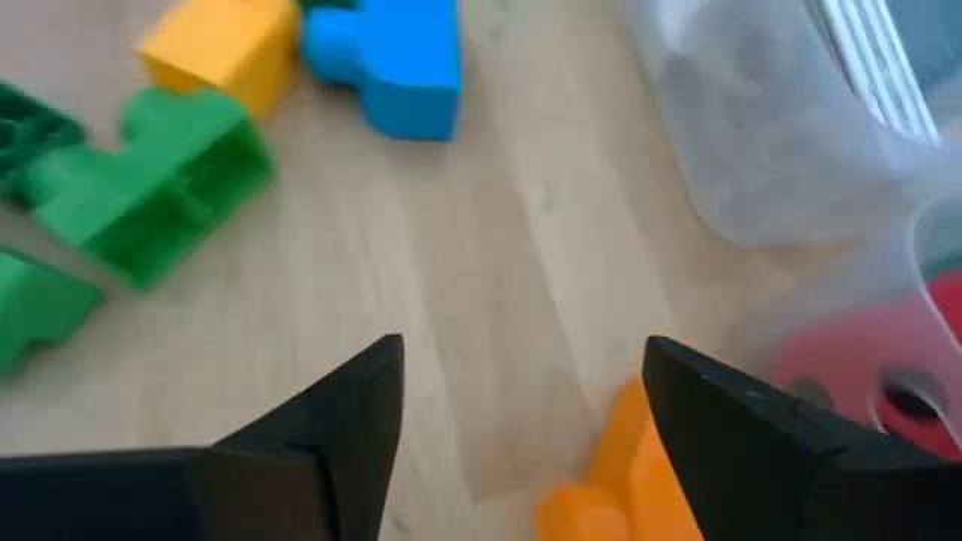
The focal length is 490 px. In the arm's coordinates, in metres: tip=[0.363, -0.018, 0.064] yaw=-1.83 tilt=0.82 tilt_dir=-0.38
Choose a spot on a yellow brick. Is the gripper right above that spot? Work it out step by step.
Yellow brick: pixel (221, 42)
Spot straight below the gripper: (490, 408)
Gap right in the picture ≈ -0.099 m
Gap up in the picture ≈ 0.110 m
Picture right, in the arm's axes = (cos(yaw), sin(yaw)) = (cos(-1.83), sin(-1.83)) = (-0.256, -0.967)
Picture up, in the arm's axes = (-sin(yaw), cos(yaw)) = (0.967, -0.256)
Move = gap right × picture right + gap up × picture up = -0.099 × (-0.256, -0.967) + 0.110 × (0.967, -0.256) = (0.132, 0.068) m
New position = tip + move = (0.363, -0.018) + (0.132, 0.068) = (0.495, 0.050) m
Length of the move = √(0.132² + 0.068²) = 0.148 m
Lined up (within 0.02 m)? 0.148 ≥ 0.02, so no
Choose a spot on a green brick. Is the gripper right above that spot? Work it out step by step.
Green brick: pixel (131, 203)
Spot straight below the gripper: (490, 408)
Gap right in the picture ≈ -0.109 m
Gap up in the picture ≈ 0.046 m
Picture right, in the arm's axes = (cos(yaw), sin(yaw)) = (cos(-1.83), sin(-1.83)) = (-0.256, -0.967)
Picture up, in the arm's axes = (-sin(yaw), cos(yaw)) = (0.967, -0.256)
Move = gap right × picture right + gap up × picture up = -0.109 × (-0.256, -0.967) + 0.046 × (0.967, -0.256) = (0.072, 0.094) m
New position = tip + move = (0.363, -0.018) + (0.072, 0.094) = (0.435, 0.076) m
Length of the move = √(0.072² + 0.094²) = 0.118 m
Lined up (within 0.02 m)? 0.118 ≥ 0.02, so no
